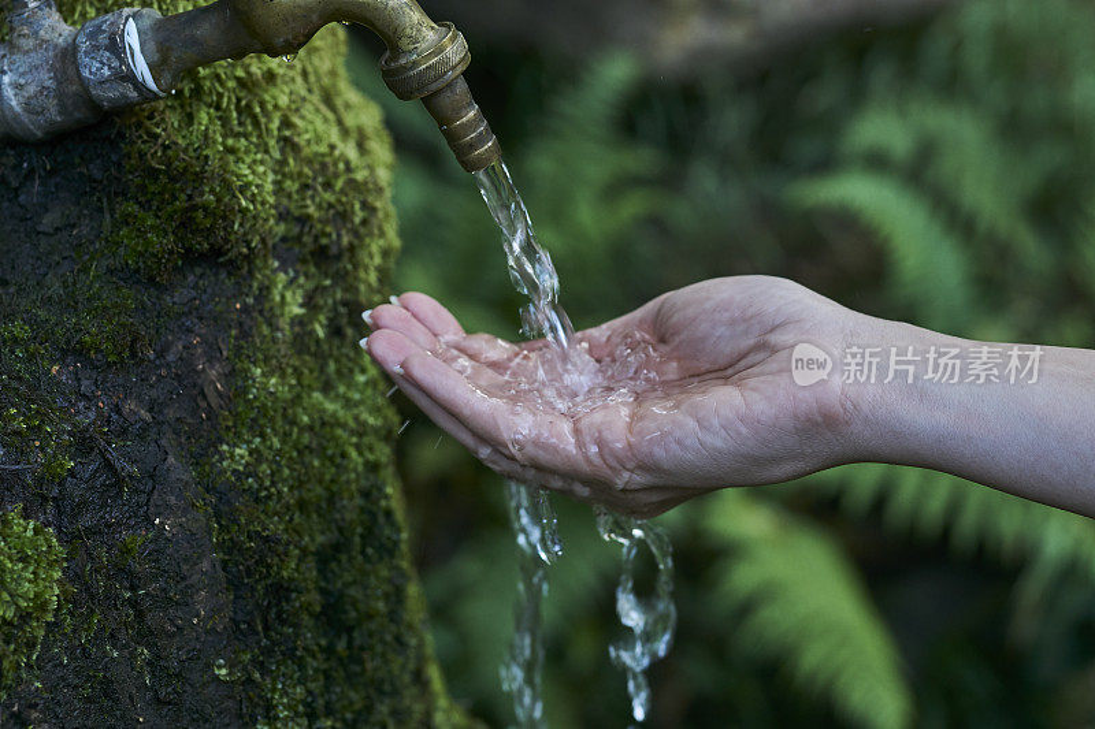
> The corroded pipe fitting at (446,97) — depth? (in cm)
49.0
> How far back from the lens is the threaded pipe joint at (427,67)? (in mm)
480
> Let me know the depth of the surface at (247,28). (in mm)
460
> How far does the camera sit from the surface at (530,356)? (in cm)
58.1
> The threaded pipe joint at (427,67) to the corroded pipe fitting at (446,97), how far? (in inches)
0.6
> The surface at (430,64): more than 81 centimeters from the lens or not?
No.
